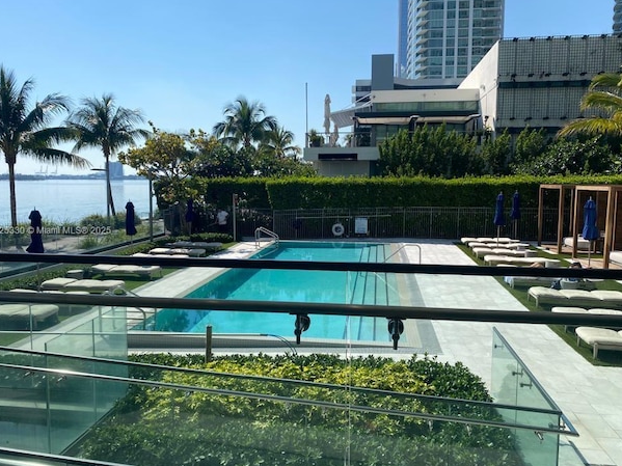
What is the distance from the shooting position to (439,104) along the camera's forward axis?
3799cm

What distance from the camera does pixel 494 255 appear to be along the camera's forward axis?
15.7 meters

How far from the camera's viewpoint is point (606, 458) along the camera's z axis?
3.83 meters

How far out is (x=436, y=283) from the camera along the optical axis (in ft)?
9.94

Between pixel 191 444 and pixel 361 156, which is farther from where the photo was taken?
pixel 361 156

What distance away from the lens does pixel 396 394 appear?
2.39 meters

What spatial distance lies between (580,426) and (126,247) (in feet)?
56.6

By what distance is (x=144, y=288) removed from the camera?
884 centimetres

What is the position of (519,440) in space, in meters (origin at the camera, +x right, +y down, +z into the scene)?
(1.06, 1.05, 2.48)

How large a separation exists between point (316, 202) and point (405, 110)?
17962 millimetres

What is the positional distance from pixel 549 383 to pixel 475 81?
39.4m

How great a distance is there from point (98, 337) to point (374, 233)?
63.4 ft

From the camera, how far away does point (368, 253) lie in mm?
17357

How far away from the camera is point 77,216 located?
24.9 meters

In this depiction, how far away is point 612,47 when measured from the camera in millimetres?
31326

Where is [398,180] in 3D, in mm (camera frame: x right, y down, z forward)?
(4100, -2490, 22904)

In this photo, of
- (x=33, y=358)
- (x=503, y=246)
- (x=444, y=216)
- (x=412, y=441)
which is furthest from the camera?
(x=444, y=216)

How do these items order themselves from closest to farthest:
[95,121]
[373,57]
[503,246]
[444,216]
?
[503,246]
[444,216]
[95,121]
[373,57]

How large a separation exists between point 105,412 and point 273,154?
34.1m

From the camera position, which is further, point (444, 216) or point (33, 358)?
point (444, 216)

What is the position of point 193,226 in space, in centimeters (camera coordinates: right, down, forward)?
(-567, -30, 2355)

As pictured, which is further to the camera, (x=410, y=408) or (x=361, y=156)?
(x=361, y=156)

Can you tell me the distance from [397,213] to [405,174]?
5.71 metres
